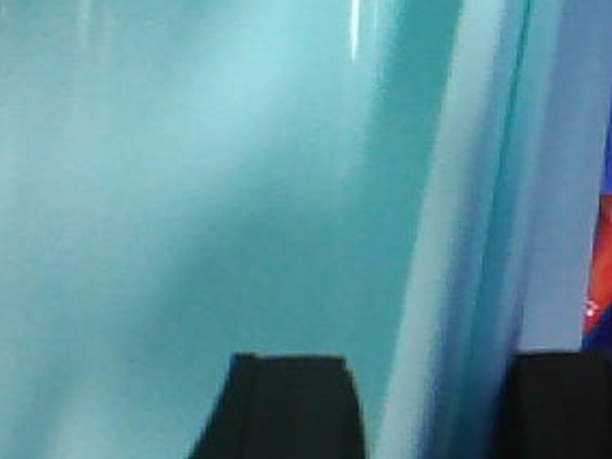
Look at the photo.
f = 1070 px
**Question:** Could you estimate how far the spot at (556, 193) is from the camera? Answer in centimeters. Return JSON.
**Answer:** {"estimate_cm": 15.5}

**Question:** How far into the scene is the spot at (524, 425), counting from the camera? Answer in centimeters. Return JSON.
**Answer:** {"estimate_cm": 10.1}

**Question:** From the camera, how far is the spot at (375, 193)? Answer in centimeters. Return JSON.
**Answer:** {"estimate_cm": 23.5}

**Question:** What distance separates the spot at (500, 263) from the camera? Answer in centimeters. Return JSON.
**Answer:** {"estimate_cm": 11.7}

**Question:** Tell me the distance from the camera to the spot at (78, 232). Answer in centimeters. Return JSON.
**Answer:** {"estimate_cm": 23.7}

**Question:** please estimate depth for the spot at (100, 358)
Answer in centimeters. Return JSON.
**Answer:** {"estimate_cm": 23.5}

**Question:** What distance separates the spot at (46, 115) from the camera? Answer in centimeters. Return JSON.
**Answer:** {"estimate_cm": 23.9}

